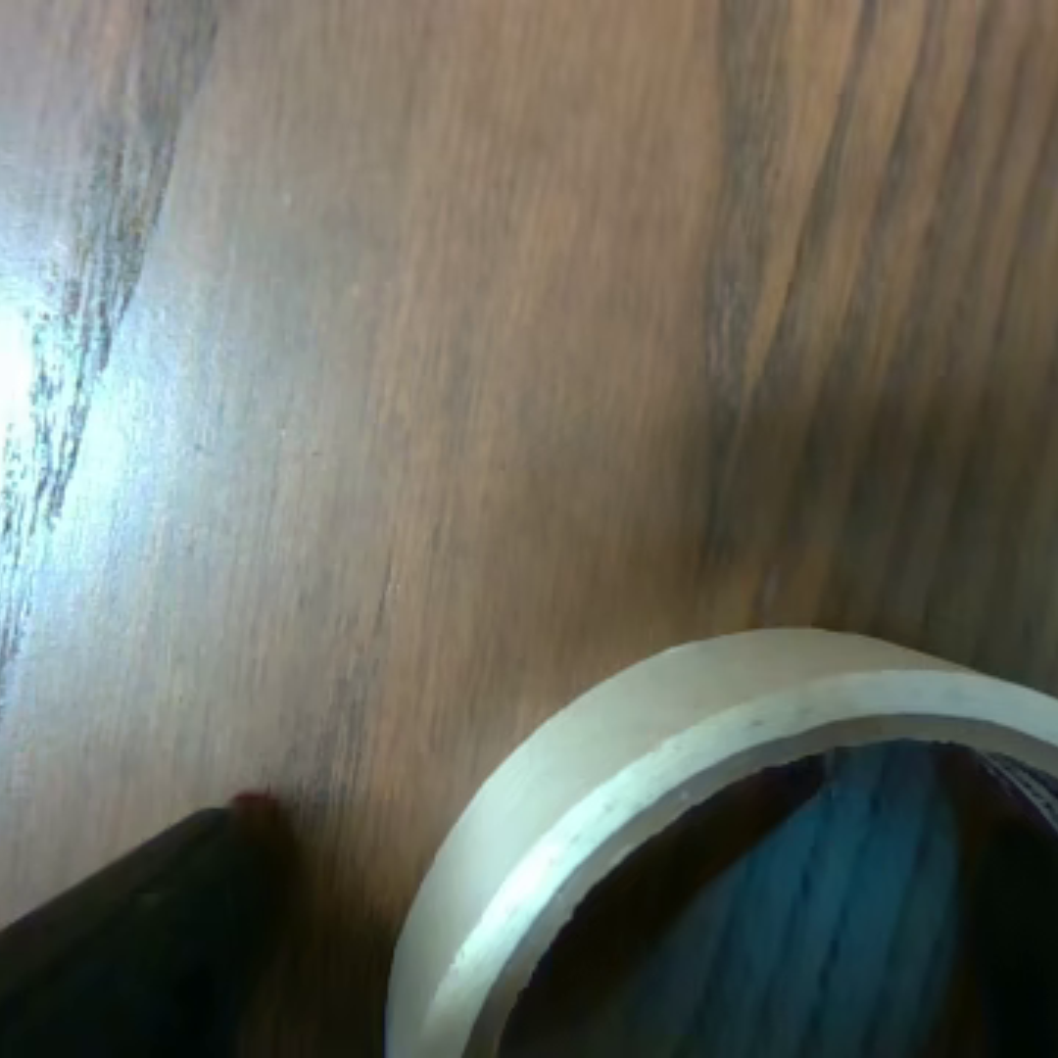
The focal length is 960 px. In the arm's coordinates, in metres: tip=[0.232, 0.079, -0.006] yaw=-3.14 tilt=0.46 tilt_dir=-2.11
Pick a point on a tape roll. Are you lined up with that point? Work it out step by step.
Tape roll: pixel (753, 700)
Spot straight below the gripper: (574, 827)
Gap right in the image: about 0.011 m
Gap up in the image: about 0.019 m
Image right, in the arm's axes = (cos(yaw), sin(yaw)) = (cos(-3.14), sin(-3.14)) = (-1.000, -0.002)
Image up, in the arm's axes = (-sin(yaw), cos(yaw)) = (0.002, -1.000)
Move = gap right * image right + gap up * image up = 0.011 * (-1.000, -0.002) + 0.019 * (0.002, -1.000) = (-0.011, -0.019) m
Target = tip + move = (0.232, 0.079) + (-0.011, -0.019) = (0.221, 0.060) m
Length of the move = sqrt((-0.011)^2 + (-0.019)^2) = 0.022 m
Lined up (within 0.02 m)? 0.022 >= 0.02, so no
